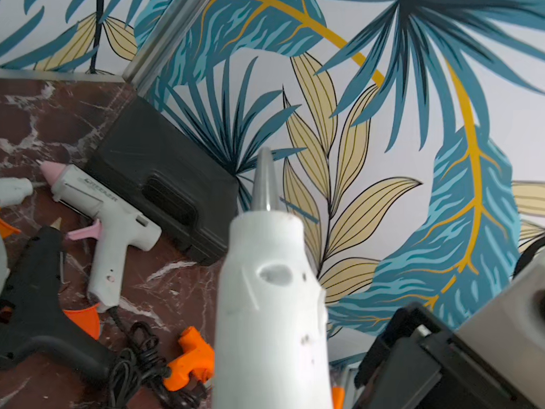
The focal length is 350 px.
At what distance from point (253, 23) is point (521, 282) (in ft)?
2.135

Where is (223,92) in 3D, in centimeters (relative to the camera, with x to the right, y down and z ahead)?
(-9.6, -20.2, 71.9)

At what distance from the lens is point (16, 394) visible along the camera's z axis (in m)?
0.317

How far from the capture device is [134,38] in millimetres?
692

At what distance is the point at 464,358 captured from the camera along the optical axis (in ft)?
0.505

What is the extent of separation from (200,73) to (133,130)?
0.237 metres

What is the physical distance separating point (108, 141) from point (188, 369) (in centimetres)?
30.7

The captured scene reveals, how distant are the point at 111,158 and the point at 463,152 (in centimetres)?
53.6

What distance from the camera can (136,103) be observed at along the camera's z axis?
592 millimetres

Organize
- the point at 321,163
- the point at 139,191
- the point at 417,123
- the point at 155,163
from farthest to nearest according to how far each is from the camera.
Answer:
the point at 321,163 > the point at 417,123 > the point at 155,163 > the point at 139,191

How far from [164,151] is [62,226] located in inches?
7.55

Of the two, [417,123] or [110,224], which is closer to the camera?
[110,224]

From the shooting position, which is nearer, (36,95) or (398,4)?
(36,95)

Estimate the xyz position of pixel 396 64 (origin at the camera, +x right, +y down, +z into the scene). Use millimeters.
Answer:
(199, -208, 590)

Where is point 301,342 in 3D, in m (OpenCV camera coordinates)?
(0.008, 0.035, 0.091)

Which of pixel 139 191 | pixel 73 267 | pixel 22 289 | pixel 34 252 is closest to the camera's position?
pixel 22 289

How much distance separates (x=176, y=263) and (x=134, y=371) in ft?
0.649

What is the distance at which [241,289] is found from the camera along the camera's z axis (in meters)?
0.099

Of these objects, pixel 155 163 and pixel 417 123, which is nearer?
pixel 155 163

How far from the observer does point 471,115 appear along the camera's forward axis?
1.848 feet

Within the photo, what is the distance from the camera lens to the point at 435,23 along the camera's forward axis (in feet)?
1.828

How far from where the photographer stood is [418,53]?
57.5cm

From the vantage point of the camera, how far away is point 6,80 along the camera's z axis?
507mm
